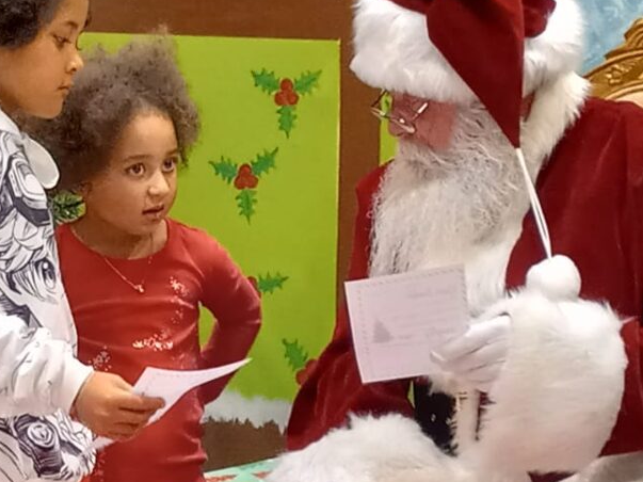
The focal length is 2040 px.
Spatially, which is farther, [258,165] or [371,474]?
[258,165]

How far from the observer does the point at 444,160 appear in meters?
2.70

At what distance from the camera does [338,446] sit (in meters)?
2.76

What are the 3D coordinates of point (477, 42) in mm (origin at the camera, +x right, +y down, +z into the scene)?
(196, -251, 2599)

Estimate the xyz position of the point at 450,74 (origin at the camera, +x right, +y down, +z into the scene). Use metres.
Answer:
(0.16, -0.21, 2.63)

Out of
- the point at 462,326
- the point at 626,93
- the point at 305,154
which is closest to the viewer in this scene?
the point at 462,326

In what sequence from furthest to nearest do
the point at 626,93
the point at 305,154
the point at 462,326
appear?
the point at 305,154 > the point at 626,93 > the point at 462,326

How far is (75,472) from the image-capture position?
2556 mm

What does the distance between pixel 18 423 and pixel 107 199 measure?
49 cm

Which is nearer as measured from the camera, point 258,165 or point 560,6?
point 560,6

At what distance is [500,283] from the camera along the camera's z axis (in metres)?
2.68

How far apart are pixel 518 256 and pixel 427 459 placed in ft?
0.96

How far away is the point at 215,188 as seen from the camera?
3.88 meters

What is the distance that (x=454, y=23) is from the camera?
261 centimetres

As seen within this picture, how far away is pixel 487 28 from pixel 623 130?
0.24 meters

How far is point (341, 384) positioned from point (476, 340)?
0.46 metres

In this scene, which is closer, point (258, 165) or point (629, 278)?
point (629, 278)

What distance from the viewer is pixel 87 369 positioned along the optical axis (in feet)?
7.73

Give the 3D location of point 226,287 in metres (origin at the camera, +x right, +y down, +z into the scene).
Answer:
(-0.14, 0.07, 3.04)

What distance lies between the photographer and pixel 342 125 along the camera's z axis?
3.73 metres

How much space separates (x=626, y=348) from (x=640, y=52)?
2.10 feet

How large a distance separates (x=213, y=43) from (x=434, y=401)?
3.98 ft

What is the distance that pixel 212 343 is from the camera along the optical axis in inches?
122
